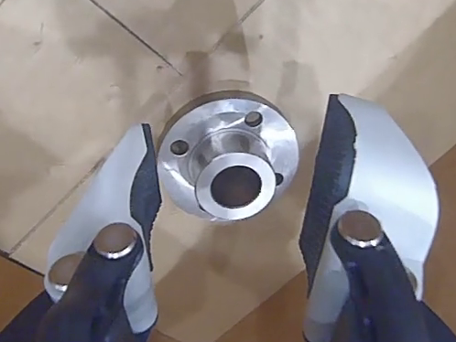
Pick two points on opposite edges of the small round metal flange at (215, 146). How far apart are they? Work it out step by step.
True size ~ 4.6 cm
Endpoints: (180, 111), (270, 201)
Size in pixels = sqrt((270 - 180)**2 + (201 - 111)**2) = 127 px
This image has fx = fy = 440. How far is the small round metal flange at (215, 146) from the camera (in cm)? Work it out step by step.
Distance from the camera = focal length * true size / size in pixels = 440 * 4.6 / 127 = 15.9 cm
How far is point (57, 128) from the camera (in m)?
0.157
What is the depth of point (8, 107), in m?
0.152
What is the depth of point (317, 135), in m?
0.175
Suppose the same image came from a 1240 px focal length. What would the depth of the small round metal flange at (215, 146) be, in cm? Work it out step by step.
Distance from the camera = focal length * true size / size in pixels = 1240 * 4.6 / 127 = 44.9 cm
